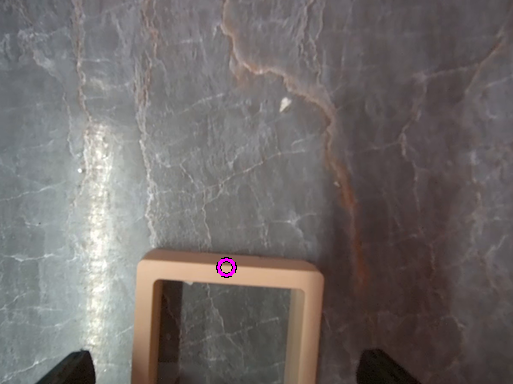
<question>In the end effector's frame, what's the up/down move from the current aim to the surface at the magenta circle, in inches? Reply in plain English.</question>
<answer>Nudge it 0.9 inches up.</answer>
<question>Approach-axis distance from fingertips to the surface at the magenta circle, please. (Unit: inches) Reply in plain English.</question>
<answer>Around 0.9 inches forward.</answer>
